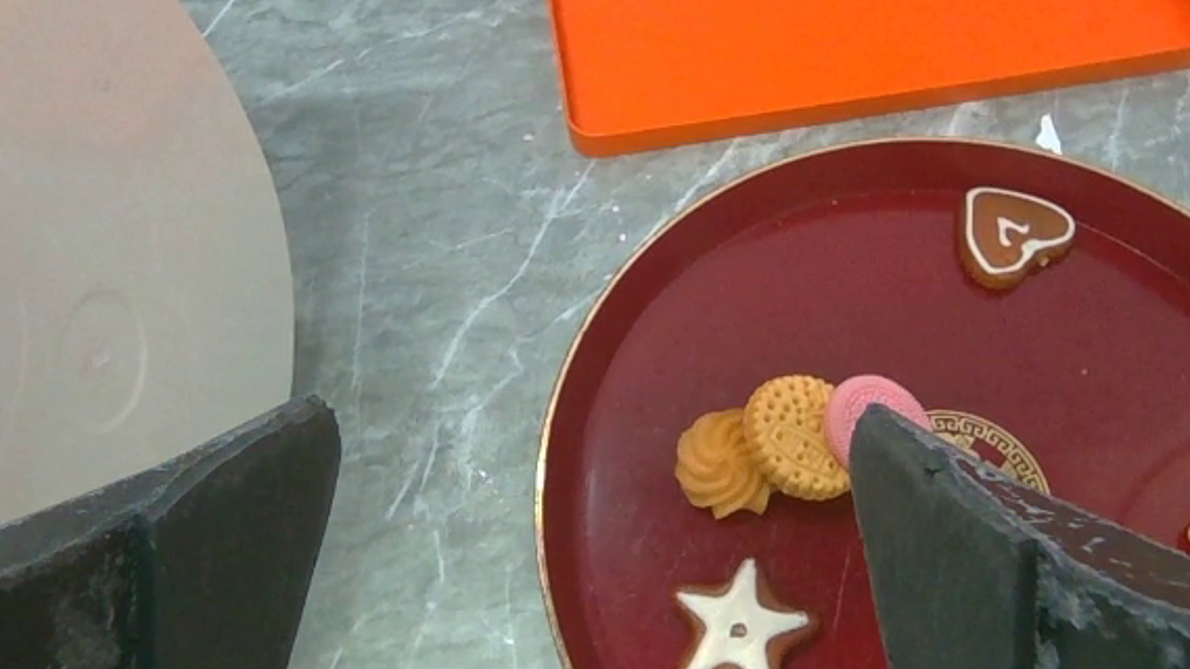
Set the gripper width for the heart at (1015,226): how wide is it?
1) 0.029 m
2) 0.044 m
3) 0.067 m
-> 2)
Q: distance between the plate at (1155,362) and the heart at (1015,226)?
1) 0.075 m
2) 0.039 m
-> 1)
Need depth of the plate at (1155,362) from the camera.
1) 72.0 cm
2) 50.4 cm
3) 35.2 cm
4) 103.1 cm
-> 3)
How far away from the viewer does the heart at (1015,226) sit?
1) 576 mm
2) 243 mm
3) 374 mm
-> 3)
